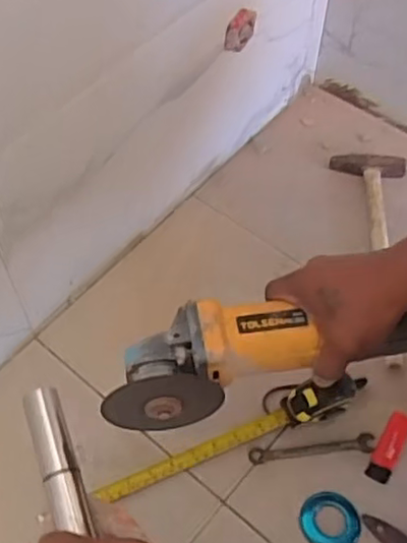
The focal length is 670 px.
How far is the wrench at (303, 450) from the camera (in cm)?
73.0
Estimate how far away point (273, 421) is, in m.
0.691
